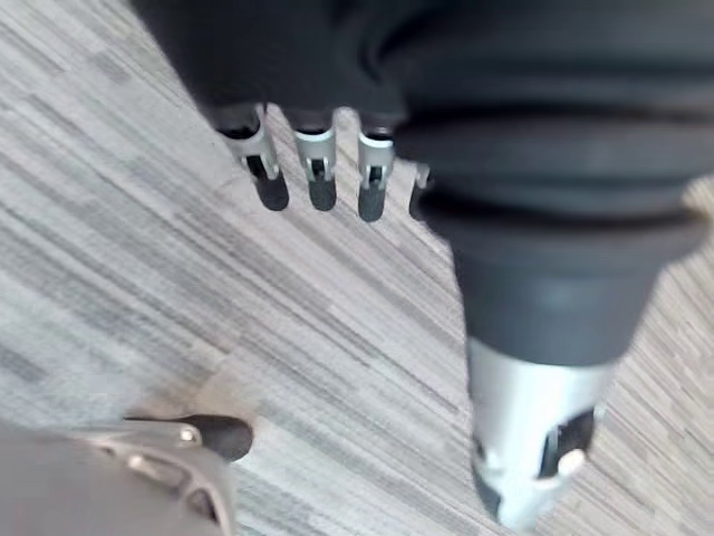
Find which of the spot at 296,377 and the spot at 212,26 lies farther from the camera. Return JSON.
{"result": "spot at 296,377"}
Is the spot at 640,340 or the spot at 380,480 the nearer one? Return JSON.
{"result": "spot at 380,480"}
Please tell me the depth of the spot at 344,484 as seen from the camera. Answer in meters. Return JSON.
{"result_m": 0.561}
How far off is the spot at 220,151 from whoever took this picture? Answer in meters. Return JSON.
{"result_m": 0.568}
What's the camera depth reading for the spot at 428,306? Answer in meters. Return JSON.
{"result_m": 0.685}
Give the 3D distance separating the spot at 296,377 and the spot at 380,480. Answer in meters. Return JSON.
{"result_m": 0.235}
